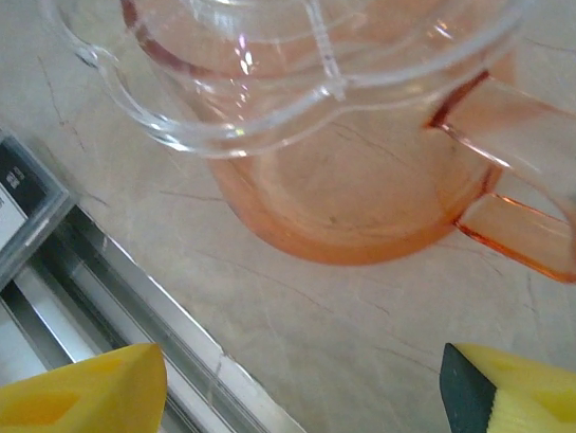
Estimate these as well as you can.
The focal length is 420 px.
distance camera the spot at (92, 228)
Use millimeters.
182
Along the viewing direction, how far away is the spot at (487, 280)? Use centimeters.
12.9
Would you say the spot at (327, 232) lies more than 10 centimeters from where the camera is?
yes
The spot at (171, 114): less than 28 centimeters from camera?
yes
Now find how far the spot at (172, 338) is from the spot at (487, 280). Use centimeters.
11.1
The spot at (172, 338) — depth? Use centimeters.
15.5
